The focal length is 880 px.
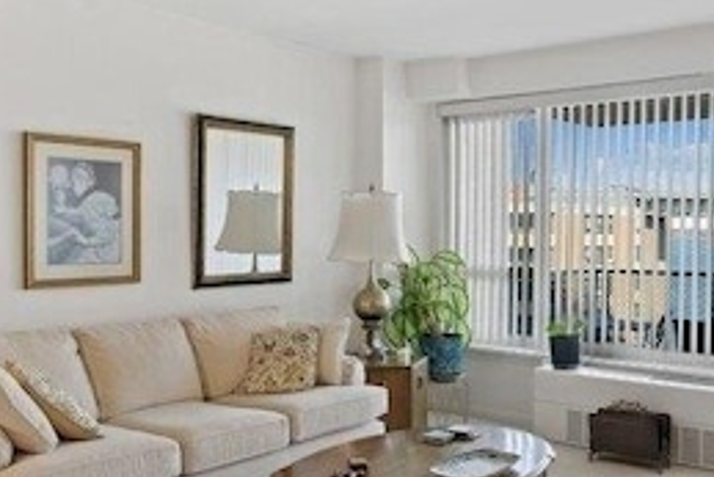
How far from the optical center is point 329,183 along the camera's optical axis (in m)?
5.80

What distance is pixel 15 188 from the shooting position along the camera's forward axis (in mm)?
4117

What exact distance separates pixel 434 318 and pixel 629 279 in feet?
4.22

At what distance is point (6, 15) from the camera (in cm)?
407

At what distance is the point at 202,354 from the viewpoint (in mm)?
4519

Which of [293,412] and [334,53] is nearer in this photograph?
[293,412]

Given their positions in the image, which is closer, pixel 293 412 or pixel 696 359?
pixel 293 412

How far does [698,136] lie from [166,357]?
3.38m

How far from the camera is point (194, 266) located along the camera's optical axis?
4.92 metres

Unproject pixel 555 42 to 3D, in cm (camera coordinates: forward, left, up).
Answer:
(547, -125, 123)

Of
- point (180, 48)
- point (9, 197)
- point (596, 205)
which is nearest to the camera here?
point (9, 197)

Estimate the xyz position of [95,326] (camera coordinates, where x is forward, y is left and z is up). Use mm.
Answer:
(4349, 1284, -436)

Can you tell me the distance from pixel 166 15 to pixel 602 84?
2.66 meters

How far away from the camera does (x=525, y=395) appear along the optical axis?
5969 millimetres

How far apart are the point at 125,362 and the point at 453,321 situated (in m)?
2.43

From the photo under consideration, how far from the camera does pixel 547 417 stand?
216 inches

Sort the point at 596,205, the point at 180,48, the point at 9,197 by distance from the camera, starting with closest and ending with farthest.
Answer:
the point at 9,197, the point at 180,48, the point at 596,205

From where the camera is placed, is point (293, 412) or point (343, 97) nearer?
point (293, 412)

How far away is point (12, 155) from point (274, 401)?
168 cm

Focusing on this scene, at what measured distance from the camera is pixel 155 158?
15.5 feet

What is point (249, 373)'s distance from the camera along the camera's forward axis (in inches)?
177

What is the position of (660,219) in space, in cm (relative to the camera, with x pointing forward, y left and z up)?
(543, -190, 12)

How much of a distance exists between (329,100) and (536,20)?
4.97ft
